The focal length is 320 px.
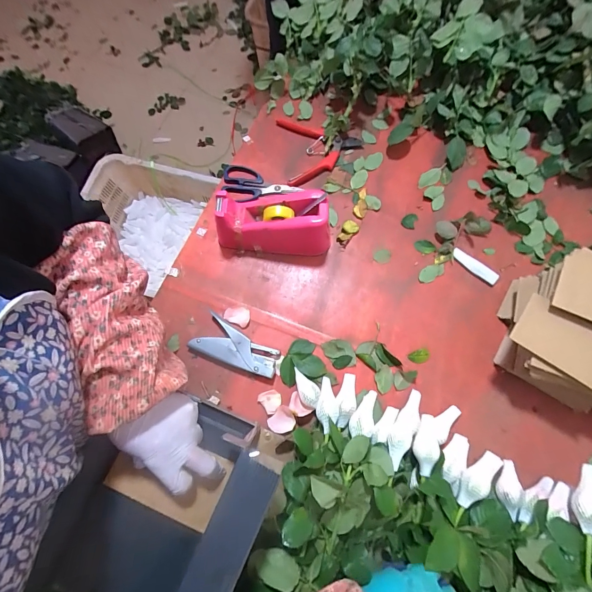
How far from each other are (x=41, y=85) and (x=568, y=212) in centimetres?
192.8

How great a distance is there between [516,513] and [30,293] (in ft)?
2.133

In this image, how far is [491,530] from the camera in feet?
1.483

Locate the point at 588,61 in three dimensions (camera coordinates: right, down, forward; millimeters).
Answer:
(531, -426, 580)

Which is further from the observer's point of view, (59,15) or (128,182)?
(59,15)

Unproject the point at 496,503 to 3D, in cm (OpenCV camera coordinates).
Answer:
(29.5, 30.5, 47.0)

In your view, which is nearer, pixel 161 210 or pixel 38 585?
pixel 38 585

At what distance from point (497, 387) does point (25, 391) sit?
0.618 meters

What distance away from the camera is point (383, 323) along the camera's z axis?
22.19 inches

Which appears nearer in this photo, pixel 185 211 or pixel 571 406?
pixel 571 406

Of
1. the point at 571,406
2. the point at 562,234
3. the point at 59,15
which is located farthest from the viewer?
the point at 59,15

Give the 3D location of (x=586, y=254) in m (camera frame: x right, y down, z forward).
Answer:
(0.413, -0.059, 0.453)

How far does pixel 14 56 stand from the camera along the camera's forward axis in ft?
5.096

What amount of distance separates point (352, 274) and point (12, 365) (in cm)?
49.3

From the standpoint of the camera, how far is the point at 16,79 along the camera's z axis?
4.267ft

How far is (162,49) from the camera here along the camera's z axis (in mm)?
1643

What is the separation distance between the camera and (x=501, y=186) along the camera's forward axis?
0.612m

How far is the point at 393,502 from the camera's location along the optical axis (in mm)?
417

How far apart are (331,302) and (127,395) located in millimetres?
369

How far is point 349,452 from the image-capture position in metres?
0.430

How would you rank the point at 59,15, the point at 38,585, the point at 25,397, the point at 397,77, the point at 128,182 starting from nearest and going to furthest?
the point at 25,397 < the point at 38,585 < the point at 397,77 < the point at 128,182 < the point at 59,15

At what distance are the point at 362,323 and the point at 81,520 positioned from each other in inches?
18.55

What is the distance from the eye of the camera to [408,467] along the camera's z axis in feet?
1.633
